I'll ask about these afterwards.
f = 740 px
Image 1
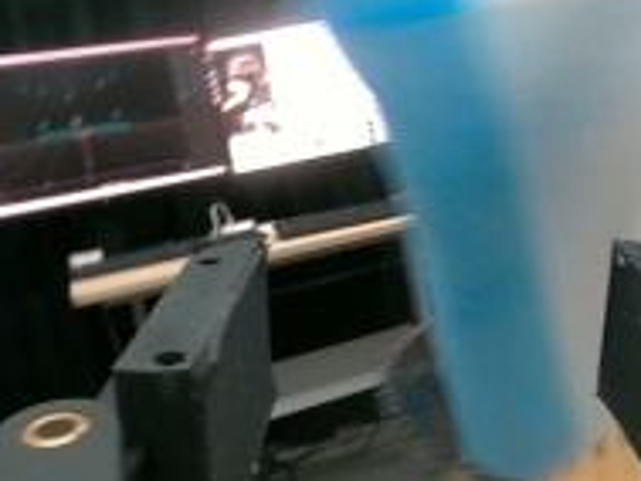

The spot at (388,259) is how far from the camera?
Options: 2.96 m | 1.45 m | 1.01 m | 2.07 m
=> 2.07 m
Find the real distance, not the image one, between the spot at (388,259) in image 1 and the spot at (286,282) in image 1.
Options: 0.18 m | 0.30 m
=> 0.30 m
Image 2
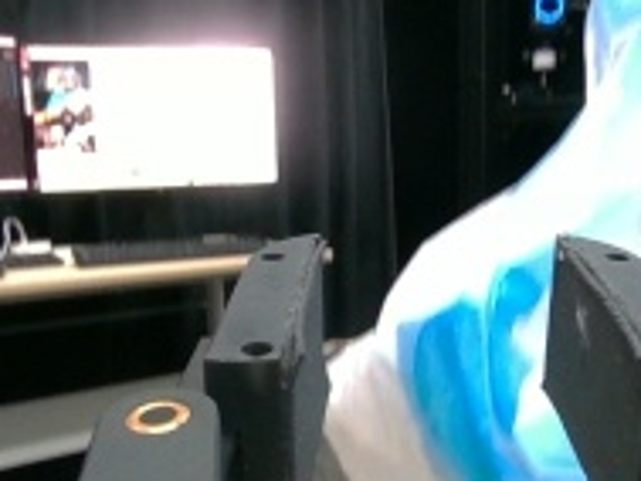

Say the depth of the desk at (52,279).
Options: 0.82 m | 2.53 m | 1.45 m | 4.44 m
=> 1.45 m
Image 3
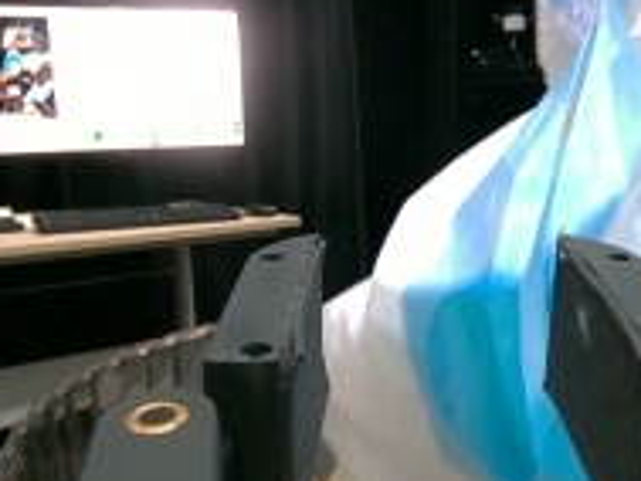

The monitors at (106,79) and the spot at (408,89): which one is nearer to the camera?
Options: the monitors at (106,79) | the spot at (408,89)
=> the spot at (408,89)
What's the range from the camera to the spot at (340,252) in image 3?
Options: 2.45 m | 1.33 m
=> 2.45 m
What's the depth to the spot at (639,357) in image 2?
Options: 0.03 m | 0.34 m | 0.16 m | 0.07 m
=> 0.07 m
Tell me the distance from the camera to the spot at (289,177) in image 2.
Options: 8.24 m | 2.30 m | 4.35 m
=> 2.30 m
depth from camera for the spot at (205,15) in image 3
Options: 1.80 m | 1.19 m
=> 1.80 m
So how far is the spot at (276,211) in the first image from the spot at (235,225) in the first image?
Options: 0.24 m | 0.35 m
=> 0.24 m
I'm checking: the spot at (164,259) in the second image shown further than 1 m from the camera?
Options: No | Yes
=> Yes
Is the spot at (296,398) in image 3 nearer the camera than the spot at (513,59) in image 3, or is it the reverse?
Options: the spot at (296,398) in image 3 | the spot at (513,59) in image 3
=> the spot at (296,398) in image 3
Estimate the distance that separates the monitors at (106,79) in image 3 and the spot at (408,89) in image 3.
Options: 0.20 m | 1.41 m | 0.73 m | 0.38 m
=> 0.73 m
